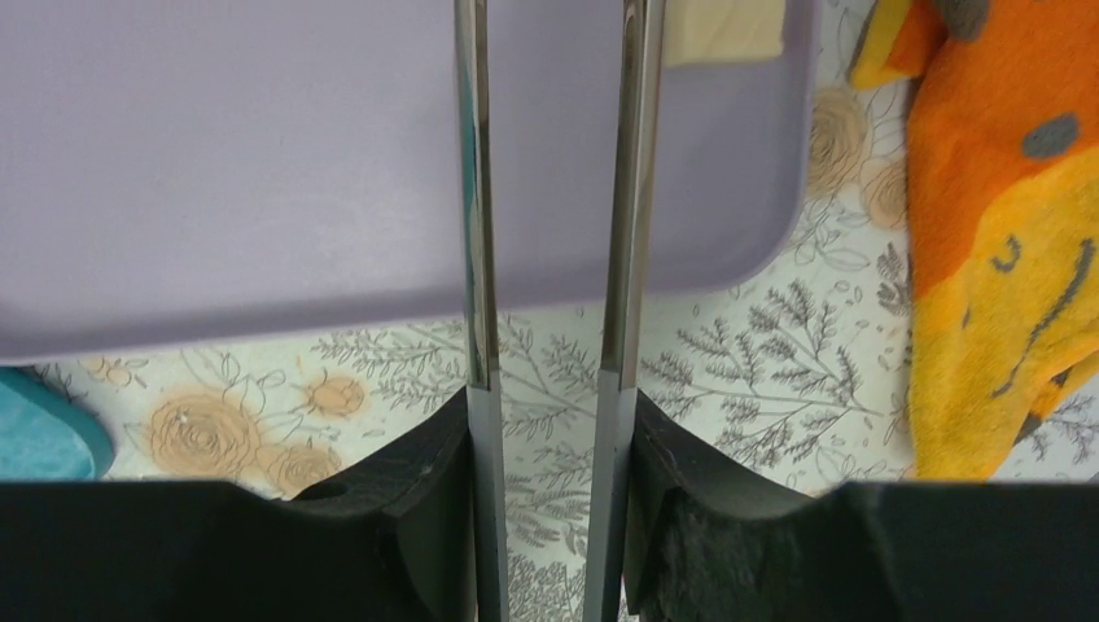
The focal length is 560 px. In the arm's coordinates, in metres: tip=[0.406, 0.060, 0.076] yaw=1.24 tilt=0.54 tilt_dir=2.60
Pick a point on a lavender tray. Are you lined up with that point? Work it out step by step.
Lavender tray: pixel (231, 195)
Spot straight below the gripper: (533, 309)
Error right in the image ≈ -0.100 m
Error up in the image ≈ 0.044 m
Image right, in the arm's axes = (cos(yaw), sin(yaw)) = (cos(1.24), sin(1.24)) = (0.325, 0.946)
Image up, in the arm's axes = (-sin(yaw), cos(yaw)) = (-0.946, 0.325)
Move = error right · image right + error up · image up = -0.100 · (0.325, 0.946) + 0.044 · (-0.946, 0.325) = (-0.074, -0.080) m
New position = tip + move = (0.406, 0.060) + (-0.074, -0.080) = (0.332, -0.020) m
Distance to move = √((-0.074)² + (-0.080)²) = 0.109 m
Lined up (within 0.02 m)? 0.109 ≥ 0.02, so no
